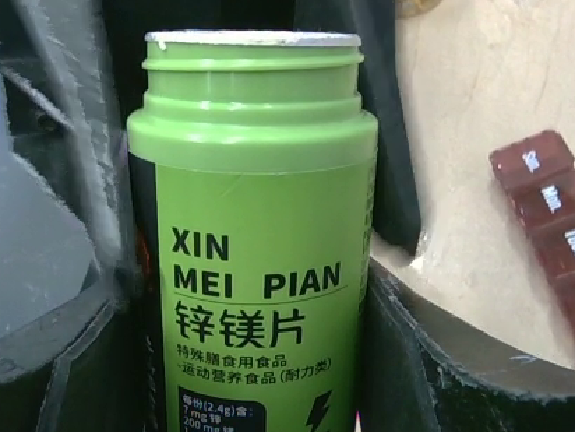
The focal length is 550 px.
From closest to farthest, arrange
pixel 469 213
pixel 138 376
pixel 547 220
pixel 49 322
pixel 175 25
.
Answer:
pixel 49 322, pixel 138 376, pixel 175 25, pixel 547 220, pixel 469 213

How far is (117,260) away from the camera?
101mm

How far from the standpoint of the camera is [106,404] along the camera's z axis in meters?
0.094

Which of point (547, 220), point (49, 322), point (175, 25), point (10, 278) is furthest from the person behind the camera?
point (10, 278)

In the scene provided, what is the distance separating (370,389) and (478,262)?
0.228 metres

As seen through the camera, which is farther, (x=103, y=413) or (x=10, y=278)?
(x=10, y=278)

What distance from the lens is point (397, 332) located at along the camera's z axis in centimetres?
9.5

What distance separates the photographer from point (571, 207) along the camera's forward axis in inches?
11.51

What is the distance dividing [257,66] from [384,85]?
0.162ft

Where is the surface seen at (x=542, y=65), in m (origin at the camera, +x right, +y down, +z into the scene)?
(0.169, -0.100, 0.368)

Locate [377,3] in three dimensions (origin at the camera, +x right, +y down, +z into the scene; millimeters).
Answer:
(21, -51, 130)

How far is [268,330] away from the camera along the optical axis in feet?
0.314

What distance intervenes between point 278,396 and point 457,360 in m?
0.036

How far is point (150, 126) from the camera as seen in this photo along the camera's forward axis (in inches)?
3.60

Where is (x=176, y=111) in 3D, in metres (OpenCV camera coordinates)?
(-0.018, -0.017, 0.089)

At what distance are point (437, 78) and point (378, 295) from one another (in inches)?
12.71

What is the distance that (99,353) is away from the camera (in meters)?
0.089

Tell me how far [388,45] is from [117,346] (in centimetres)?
8.9

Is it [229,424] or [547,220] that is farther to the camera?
[547,220]

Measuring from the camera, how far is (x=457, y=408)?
68 millimetres

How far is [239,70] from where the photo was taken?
84mm

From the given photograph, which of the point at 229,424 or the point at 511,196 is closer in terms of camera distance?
the point at 229,424

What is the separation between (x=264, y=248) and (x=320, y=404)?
0.116 feet
